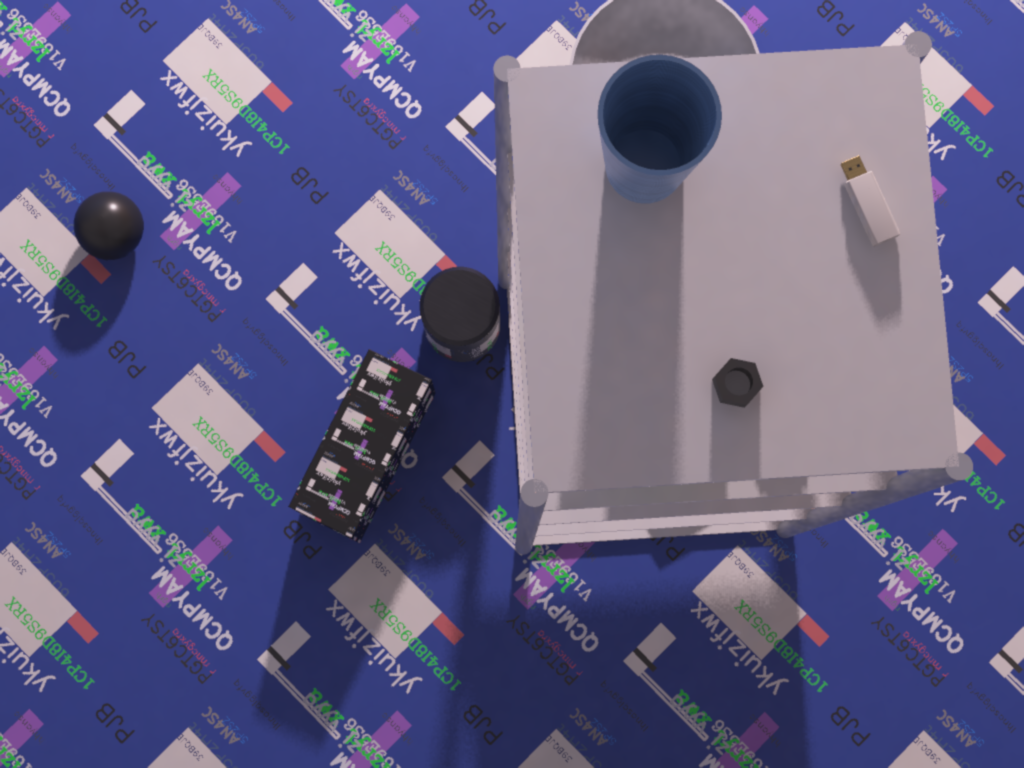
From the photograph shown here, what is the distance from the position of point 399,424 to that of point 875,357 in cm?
66.1

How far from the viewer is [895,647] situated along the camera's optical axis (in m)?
1.72

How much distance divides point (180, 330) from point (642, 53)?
53.3 cm

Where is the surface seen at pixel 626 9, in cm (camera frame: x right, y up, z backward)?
(11.3, 37.0, -177.7)

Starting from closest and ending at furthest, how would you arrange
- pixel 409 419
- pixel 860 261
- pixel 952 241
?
pixel 860 261, pixel 409 419, pixel 952 241

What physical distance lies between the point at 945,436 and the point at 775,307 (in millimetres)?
126

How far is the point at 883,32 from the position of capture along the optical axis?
180.3cm

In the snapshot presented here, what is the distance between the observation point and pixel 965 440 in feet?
5.73

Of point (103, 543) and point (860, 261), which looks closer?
point (860, 261)

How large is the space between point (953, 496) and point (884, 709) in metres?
0.21

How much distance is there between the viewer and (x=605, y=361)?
107.5cm

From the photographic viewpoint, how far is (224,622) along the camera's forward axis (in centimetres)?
172.1

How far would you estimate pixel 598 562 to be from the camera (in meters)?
1.73

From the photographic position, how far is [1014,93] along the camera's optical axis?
1795 mm

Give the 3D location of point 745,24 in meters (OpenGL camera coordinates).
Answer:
(0.228, 0.351, -1.756)

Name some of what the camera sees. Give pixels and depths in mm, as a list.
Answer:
- nut (748, 371): 1062 mm
- USB stick (869, 202): 1080 mm

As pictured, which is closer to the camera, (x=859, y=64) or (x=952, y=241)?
(x=859, y=64)

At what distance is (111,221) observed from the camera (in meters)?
1.71
